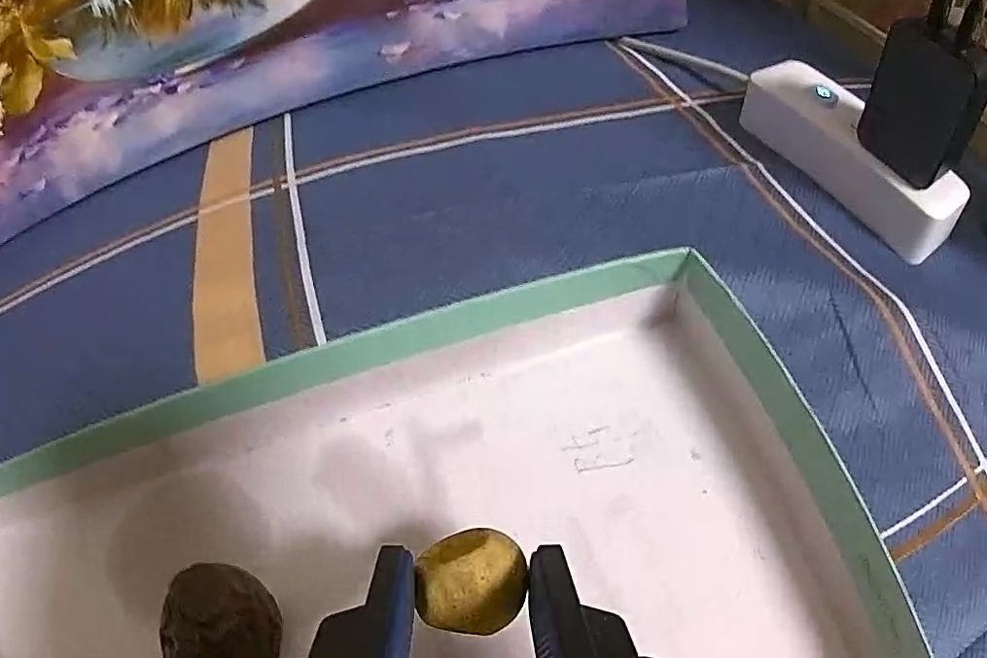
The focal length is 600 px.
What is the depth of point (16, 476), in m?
0.158
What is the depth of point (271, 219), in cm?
23.1
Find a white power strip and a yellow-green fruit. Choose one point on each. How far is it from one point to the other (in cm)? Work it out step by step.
White power strip: pixel (851, 169), depth ~ 20.3 cm
Yellow-green fruit: pixel (470, 570), depth ~ 12.1 cm
Offset in the image plane ~ 21.6 cm
Depth offset = 20.3 - 12.1 = 8.2 cm
Total distance = sqrt(offset in the image plane**2 + depth offset**2) = sqrt(21.6**2 + 8.2**2) = 23.1 cm
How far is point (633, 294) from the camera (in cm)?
17.5
